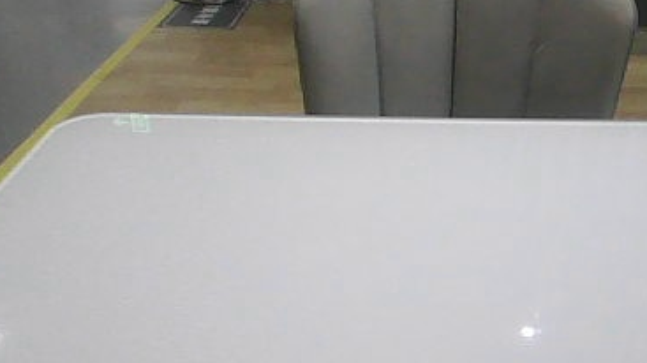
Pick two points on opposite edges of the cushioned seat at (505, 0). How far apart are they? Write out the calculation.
True size ≈ 45.6 cm
Endpoints: (297, 0), (632, 0)
Size in the image = 632 - 297 = 335 px
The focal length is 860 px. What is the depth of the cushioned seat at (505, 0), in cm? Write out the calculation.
Depth = focal length · true size / size in the image = 860 · 45.6 / 335 = 117.1 cm
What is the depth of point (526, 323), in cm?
58.7
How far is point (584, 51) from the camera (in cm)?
122.5
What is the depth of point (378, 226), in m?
0.701
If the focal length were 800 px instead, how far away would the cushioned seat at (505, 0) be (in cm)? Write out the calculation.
Depth = focal length · true size / size in the image = 800 · 45.6 / 335 = 108.9 cm
